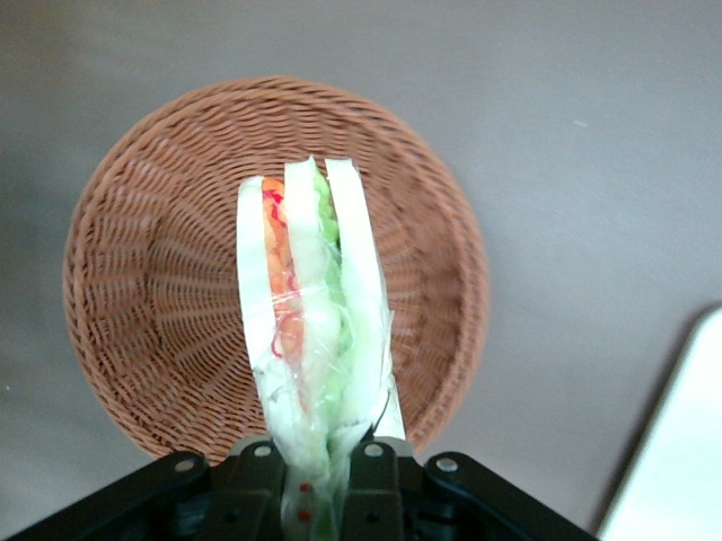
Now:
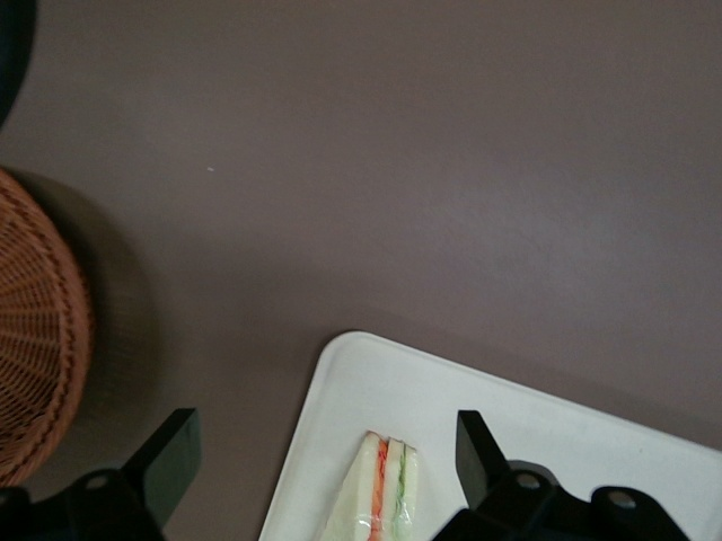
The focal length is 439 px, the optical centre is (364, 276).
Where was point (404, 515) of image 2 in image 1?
out of view
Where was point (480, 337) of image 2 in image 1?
out of view
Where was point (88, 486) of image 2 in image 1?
on the gripper
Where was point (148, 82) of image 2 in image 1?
[514, 18]
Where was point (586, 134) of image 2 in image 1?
out of view
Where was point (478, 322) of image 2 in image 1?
out of view
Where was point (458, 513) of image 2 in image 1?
on the gripper
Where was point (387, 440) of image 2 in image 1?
out of view
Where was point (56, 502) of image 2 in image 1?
on the gripper
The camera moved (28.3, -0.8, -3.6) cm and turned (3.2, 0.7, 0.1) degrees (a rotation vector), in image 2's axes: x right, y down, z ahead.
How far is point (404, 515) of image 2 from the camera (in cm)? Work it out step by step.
Match in image 1: out of view, so can't triangulate
Depth: about 35.7 cm
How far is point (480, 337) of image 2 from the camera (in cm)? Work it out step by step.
Match in image 1: out of view, so can't triangulate
Depth: about 36.5 cm
